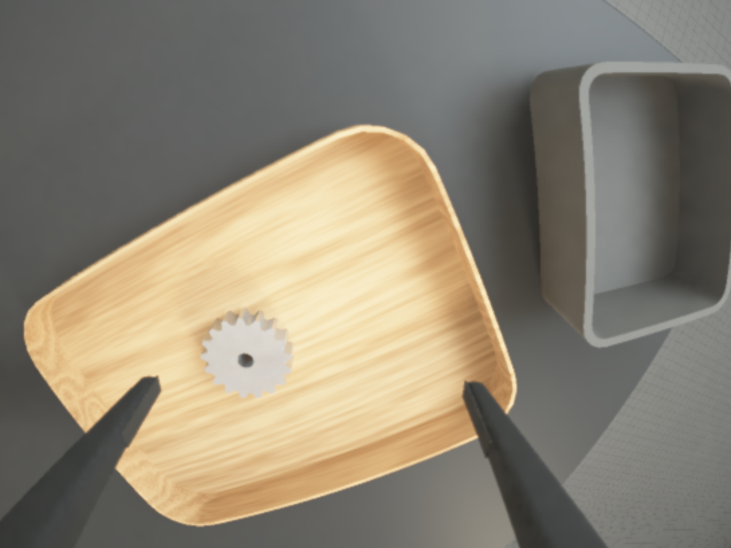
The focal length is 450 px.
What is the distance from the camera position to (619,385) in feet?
0.903

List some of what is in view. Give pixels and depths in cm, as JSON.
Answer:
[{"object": "gear", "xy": [254, 342], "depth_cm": 22.5}, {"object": "tray", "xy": [342, 311], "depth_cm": 23.7}, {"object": "bin", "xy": [640, 192], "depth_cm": 22.6}]

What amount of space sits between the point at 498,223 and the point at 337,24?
0.129 m

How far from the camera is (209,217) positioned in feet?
0.706

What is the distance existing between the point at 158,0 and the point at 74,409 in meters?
0.233

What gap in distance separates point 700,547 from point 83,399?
2.948 meters

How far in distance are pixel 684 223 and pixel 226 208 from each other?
0.266 m

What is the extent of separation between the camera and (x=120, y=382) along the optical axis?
0.805ft

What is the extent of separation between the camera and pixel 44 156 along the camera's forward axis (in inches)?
7.81

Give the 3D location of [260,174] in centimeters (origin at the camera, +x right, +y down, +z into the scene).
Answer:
(-4.3, -4.1, 18.1)

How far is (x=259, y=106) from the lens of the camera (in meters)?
0.201

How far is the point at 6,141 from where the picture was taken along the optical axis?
192 mm

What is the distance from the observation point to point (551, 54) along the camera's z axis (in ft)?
0.657

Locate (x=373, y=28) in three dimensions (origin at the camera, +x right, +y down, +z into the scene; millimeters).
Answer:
(5, -116, 192)

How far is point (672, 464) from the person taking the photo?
4.534 ft
